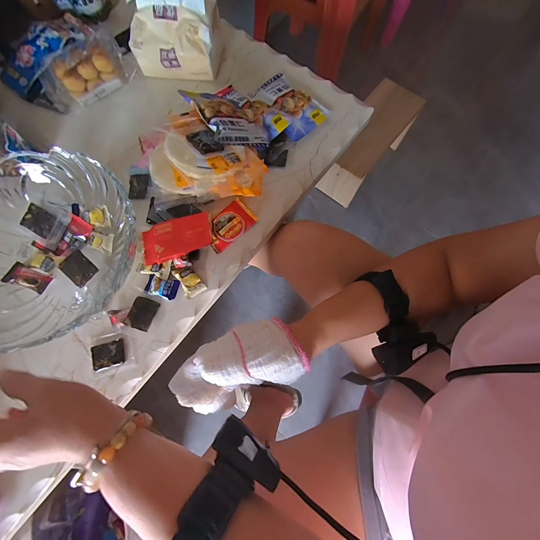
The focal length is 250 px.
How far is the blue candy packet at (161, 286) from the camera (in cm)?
35.0
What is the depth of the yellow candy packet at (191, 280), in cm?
35.4
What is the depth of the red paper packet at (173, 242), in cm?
34.9
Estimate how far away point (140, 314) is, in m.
0.34
